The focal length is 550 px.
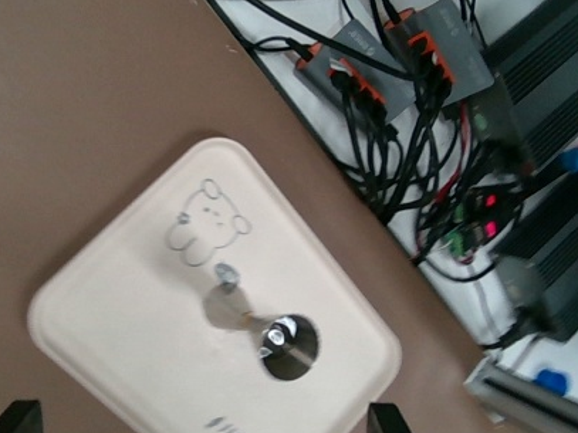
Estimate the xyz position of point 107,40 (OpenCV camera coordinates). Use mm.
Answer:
(-135, -131, 399)

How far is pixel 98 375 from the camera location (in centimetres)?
42.0

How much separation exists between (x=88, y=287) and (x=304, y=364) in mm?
174

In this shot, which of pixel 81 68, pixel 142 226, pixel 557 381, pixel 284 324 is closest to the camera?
pixel 284 324

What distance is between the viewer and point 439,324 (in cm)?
58.9

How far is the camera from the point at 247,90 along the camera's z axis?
0.46 meters

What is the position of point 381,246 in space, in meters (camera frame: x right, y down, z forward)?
(0.088, 0.029, 0.542)

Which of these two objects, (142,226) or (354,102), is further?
(354,102)

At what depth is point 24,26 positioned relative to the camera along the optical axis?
1.216 feet

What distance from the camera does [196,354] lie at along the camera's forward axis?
46.0cm

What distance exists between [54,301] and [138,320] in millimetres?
68

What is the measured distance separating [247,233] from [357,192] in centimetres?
11.6

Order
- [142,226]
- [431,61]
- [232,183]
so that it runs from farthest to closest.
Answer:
[431,61], [232,183], [142,226]

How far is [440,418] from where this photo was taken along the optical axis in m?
0.61

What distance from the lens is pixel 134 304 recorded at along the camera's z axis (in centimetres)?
42.9

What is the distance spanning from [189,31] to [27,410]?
0.35 meters

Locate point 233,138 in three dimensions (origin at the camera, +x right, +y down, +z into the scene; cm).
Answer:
(-4.7, -6.5, 45.6)

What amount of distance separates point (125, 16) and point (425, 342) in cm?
42.5

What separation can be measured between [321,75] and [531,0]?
10.96 inches

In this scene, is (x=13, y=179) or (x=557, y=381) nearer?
(x=13, y=179)

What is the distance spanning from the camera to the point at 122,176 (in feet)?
1.36

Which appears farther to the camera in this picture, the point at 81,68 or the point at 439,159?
the point at 439,159

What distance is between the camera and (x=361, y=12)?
50.4 cm
